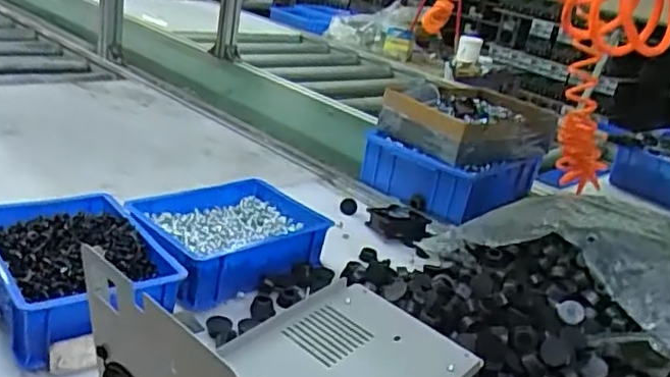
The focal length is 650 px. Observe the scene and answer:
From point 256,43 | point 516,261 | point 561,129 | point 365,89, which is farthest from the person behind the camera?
point 256,43

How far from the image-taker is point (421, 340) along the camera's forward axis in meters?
0.575

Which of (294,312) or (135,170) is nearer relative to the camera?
(294,312)

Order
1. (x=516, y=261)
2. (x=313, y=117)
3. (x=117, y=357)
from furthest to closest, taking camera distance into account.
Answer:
(x=313, y=117) → (x=516, y=261) → (x=117, y=357)

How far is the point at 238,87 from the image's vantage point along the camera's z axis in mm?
1450

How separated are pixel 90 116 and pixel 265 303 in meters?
0.633

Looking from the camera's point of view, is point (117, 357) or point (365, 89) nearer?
point (117, 357)

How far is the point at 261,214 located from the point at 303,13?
5.992 feet

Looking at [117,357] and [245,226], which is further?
[245,226]

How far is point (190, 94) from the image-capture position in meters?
1.355

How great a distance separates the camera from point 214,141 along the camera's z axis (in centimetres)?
111.2

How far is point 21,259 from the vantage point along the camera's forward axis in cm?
56.8

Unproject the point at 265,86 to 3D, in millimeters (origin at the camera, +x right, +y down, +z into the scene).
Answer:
(-163, -241, 1525)

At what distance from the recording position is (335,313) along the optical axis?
59.8 centimetres

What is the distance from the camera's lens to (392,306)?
24.22 inches

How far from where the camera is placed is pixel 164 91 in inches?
52.70

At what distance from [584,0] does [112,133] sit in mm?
761

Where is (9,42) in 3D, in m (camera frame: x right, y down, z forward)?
(-0.823, -0.370, 1.633)

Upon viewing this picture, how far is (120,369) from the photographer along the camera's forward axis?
408 millimetres

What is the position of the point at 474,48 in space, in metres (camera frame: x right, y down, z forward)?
(0.596, -0.599, 2.788)

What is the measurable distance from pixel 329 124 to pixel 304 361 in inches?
34.28

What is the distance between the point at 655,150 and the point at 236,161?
816mm

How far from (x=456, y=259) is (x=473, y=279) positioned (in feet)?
0.279
